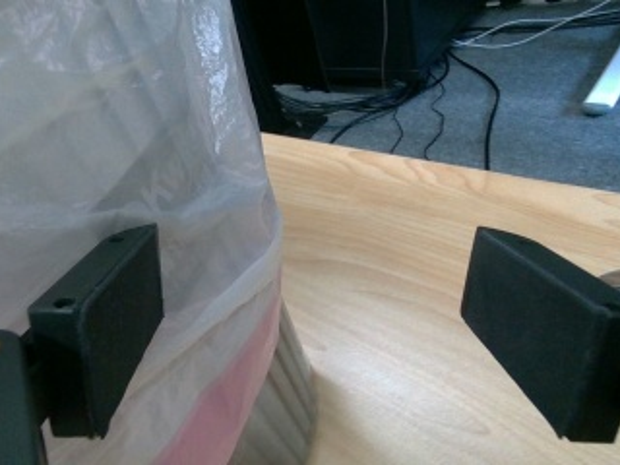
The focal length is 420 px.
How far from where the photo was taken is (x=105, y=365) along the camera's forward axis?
6.7 centimetres

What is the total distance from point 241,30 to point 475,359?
1.339 metres

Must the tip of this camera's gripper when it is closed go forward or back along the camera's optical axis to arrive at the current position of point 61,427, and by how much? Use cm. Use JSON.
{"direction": "back", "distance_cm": 4.9}

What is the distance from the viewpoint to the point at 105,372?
2.63 inches

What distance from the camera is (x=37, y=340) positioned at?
0.060 m

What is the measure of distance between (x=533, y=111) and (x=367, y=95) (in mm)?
537

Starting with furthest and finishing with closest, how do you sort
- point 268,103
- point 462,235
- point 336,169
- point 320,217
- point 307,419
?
point 268,103, point 336,169, point 320,217, point 462,235, point 307,419

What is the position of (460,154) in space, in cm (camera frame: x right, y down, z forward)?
(44.1, -23.3, 129.2)

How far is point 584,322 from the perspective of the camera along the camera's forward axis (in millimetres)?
70

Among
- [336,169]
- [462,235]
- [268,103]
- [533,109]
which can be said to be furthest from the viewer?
[268,103]

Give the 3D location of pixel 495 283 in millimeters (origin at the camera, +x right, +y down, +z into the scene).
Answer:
(39, 11, 93)

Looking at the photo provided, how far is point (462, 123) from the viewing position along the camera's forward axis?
1.390 metres

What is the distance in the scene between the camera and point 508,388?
230mm

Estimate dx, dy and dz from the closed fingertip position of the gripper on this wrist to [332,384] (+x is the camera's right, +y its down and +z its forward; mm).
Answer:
(15, 85, 142)

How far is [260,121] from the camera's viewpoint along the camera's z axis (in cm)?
153.3

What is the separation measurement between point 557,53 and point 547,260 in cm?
174.6

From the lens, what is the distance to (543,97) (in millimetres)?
1364

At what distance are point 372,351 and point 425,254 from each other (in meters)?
0.082

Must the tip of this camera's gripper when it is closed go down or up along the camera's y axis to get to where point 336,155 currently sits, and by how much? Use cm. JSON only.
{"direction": "up", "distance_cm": 8.1}

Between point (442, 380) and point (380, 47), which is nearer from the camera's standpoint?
point (442, 380)

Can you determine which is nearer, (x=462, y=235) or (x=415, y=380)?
(x=415, y=380)

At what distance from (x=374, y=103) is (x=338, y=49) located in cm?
23.3

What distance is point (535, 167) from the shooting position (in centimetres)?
117.1

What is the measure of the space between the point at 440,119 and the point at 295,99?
527 mm

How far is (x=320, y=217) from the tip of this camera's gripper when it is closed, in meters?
0.246

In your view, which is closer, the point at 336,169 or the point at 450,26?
the point at 336,169

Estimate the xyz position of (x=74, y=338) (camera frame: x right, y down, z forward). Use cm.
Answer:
(-3.5, 1.6, 6.0)
